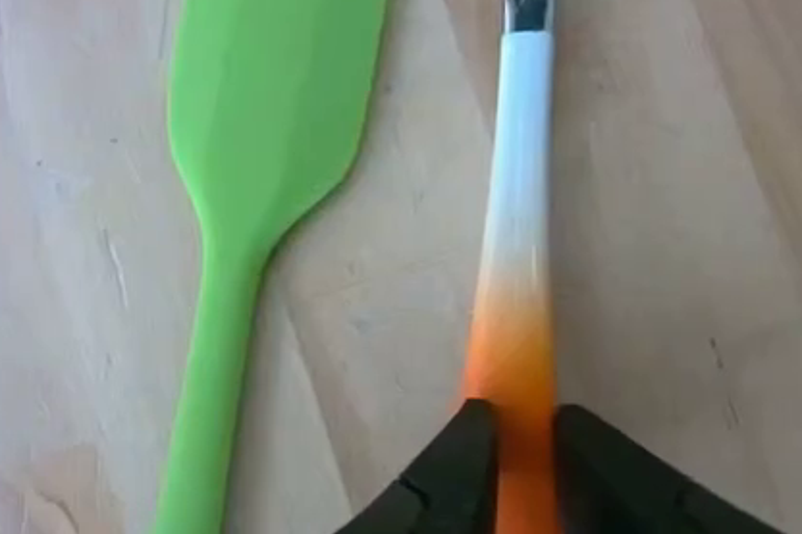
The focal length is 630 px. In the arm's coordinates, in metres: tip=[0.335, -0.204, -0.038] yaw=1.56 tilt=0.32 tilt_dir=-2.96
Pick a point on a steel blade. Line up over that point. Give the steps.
Steel blade: at (513, 315)
Spot straight below the gripper: (527, 428)
Offset right in the picture ≈ -0.002 m
Offset up in the picture ≈ 0.020 m
Picture right, in the arm's axes = (cos(yaw), sin(yaw)) = (cos(1.56), sin(1.56)) = (0.011, 1.000)
Picture up, in the arm's axes = (-sin(yaw), cos(yaw)) = (-1.000, 0.011)
Move = offset right × picture right + offset up × picture up = -0.002 × (0.011, 1.000) + 0.020 × (-1.000, 0.011) = (-0.020, -0.002) m
Target = tip + move = (0.335, -0.204) + (-0.020, -0.002) = (0.315, -0.206) m
Length of the move = √((-0.020)² + (-0.002)²) = 0.02010 m
Lined up to begin with (within 0.02 m)? 0.02010 ≥ 0.02, so no
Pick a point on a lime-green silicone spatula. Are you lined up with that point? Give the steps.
Lime-green silicone spatula: at (263, 182)
Spot straight below the gripper: (527, 428)
Offset right in the picture ≈ -0.042 m
Offset up in the picture ≈ 0.042 m
Picture right, in the arm's axes = (cos(yaw), sin(yaw)) = (cos(1.56), sin(1.56)) = (0.011, 1.000)
Picture up, in the arm's axes = (-sin(yaw), cos(yaw)) = (-1.000, 0.011)
Move = offset right × picture right + offset up × picture up = -0.042 × (0.011, 1.000) + 0.042 × (-1.000, 0.011) = (-0.042, -0.042) m
Target = tip + move = (0.335, -0.204) + (-0.042, -0.042) = (0.293, -0.246) m
Length of the move = √((-0.042)² + (-0.042)²) = 0.059 m
Lined up (within 0.02 m)? 0.059 ≥ 0.02, so no
